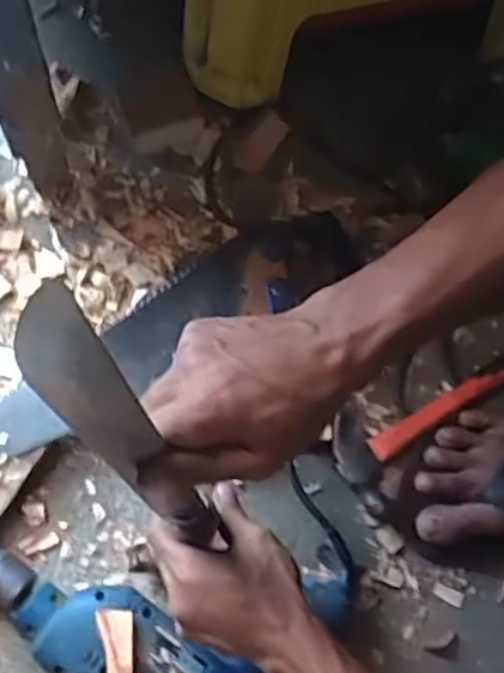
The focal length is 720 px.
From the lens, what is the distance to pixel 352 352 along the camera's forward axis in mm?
371

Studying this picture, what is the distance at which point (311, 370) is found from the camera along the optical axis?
36.6cm

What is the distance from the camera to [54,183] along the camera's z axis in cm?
70.4

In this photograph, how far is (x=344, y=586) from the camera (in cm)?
59.5

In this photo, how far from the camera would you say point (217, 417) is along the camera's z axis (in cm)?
34.6

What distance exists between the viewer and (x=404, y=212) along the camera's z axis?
733 millimetres

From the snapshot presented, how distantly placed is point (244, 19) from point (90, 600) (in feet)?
1.743

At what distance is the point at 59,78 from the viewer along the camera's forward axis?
0.774m

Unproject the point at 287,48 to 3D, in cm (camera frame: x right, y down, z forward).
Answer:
(3.4, -27.6, 70.3)

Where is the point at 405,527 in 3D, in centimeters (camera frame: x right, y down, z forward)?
(13.5, 16.9, 63.5)

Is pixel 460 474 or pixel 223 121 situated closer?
pixel 460 474

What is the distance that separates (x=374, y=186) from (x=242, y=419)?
0.472 m

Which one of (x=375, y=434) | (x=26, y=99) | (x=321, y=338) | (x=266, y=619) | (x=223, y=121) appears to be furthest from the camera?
(x=223, y=121)

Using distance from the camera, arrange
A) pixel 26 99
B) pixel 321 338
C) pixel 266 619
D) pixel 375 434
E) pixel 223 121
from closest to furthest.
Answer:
pixel 321 338, pixel 266 619, pixel 26 99, pixel 375 434, pixel 223 121

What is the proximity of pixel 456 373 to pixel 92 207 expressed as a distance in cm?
38.9

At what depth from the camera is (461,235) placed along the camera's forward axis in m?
0.389

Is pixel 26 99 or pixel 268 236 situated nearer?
pixel 26 99

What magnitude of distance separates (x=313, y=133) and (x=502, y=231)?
40.0 cm

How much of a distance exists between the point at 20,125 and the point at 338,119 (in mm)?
318

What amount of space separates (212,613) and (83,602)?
0.135 m

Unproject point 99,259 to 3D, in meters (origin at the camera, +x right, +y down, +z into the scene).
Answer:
(-0.148, -0.075, 0.697)

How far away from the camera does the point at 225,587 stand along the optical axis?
0.473 meters

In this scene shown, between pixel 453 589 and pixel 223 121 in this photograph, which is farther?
pixel 223 121
